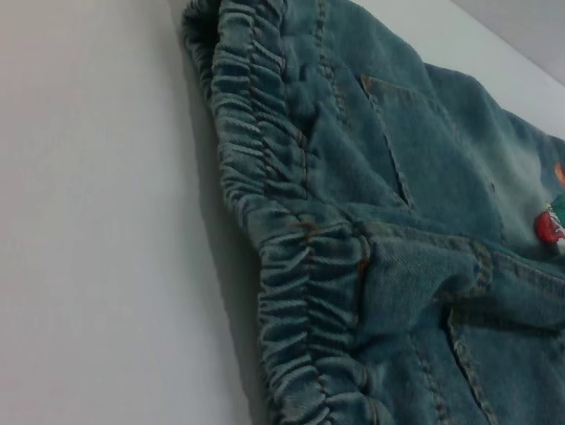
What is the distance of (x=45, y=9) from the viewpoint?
274mm

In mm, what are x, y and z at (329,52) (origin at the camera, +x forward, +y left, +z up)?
(384, -28, 95)

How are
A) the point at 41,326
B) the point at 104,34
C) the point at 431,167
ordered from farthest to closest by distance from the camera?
the point at 431,167
the point at 104,34
the point at 41,326

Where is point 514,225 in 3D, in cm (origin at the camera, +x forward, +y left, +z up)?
(48.9, -17.4, -1.0)

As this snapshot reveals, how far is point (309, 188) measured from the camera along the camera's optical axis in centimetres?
31.3

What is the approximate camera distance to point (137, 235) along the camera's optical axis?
257 mm

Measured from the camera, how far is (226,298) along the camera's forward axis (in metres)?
0.276

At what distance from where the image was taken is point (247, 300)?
285mm

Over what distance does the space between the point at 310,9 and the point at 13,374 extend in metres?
0.263

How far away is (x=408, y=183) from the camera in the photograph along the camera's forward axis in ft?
1.296

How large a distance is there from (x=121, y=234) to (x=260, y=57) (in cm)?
12.8

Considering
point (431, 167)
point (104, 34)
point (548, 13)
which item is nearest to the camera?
point (104, 34)

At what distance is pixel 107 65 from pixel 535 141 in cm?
44.9

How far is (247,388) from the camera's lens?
262 millimetres

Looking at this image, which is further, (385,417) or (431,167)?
(431,167)

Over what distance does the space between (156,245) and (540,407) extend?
22.6cm

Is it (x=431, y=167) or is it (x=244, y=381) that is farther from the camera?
(x=431, y=167)

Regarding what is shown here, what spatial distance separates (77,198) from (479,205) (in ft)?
0.954

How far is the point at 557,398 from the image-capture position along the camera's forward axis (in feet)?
1.164

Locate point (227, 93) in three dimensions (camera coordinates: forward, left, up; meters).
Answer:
(0.314, 0.027, 0.058)

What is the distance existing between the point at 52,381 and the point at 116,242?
0.199ft

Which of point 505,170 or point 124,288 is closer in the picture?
point 124,288

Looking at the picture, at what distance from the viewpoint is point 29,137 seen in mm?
242
